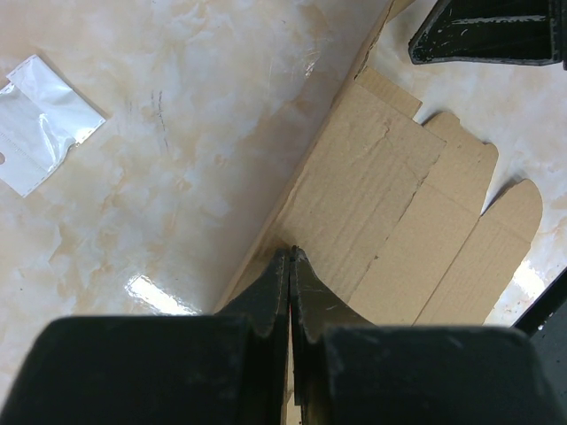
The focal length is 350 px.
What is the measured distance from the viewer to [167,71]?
0.211 m

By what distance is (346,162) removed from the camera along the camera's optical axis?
0.146m

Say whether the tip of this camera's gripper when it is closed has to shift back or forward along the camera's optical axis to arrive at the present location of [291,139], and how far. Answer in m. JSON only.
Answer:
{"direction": "forward", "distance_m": 0.081}

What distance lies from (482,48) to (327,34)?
9.1 cm

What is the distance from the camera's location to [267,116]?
22.5 centimetres

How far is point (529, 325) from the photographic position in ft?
0.941

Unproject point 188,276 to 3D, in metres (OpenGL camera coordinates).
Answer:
(-0.068, -0.044, -0.237)

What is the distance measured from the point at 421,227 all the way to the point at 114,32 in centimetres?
23.8

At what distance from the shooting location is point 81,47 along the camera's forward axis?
0.202 m

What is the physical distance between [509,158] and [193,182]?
229 millimetres

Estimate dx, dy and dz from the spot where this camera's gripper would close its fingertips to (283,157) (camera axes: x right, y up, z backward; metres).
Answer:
(-0.004, 0.056, -0.082)

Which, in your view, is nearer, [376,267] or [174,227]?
[174,227]

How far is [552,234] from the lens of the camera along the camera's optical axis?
0.895ft

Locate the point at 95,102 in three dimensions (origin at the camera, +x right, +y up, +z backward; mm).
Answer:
(-117, 67, -209)

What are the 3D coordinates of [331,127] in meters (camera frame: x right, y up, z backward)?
(0.018, 0.035, -0.143)

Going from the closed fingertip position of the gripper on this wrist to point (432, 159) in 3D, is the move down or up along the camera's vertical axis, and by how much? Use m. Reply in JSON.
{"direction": "up", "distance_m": 0.042}

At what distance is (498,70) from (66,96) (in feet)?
0.930

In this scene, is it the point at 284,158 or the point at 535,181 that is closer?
the point at 284,158

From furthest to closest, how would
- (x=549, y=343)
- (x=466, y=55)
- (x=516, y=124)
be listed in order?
(x=549, y=343), (x=516, y=124), (x=466, y=55)

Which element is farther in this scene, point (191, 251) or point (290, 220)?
point (191, 251)

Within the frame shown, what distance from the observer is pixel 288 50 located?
219mm

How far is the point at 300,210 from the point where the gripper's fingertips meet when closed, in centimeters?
2.1

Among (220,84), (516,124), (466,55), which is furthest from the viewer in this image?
(516,124)

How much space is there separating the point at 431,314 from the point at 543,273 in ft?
0.333

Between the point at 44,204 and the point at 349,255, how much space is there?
0.192 meters

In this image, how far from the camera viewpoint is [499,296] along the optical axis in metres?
0.273

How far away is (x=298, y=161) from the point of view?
0.765 feet
